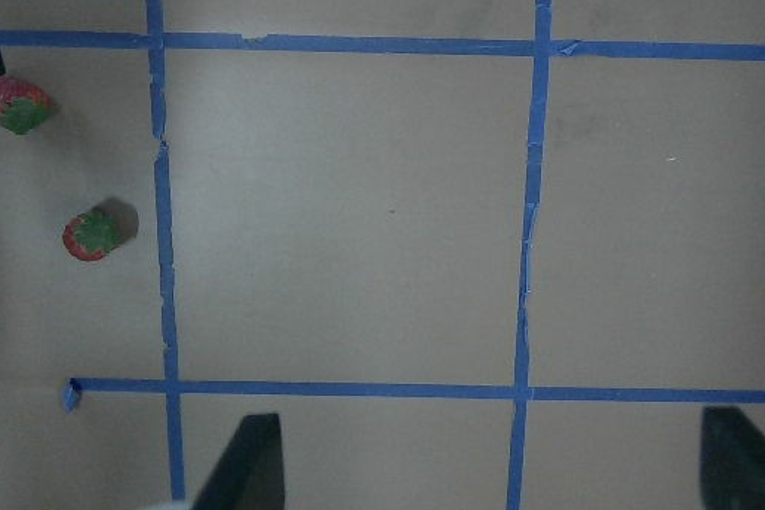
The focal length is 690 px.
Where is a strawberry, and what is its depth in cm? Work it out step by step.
Location: (20, 103)
Endpoints: (8, 128), (30, 84)
Size in pixels = sqrt((30 - 8)^2 + (128 - 84)^2) = 49 px
Real size ≈ 3.0 cm
Depth = focal length * real size / size in pixels = 690 * 3.0 / 49 = 42.2 cm
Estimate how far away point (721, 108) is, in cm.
44.6
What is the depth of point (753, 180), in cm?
45.6
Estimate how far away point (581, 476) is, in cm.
49.7
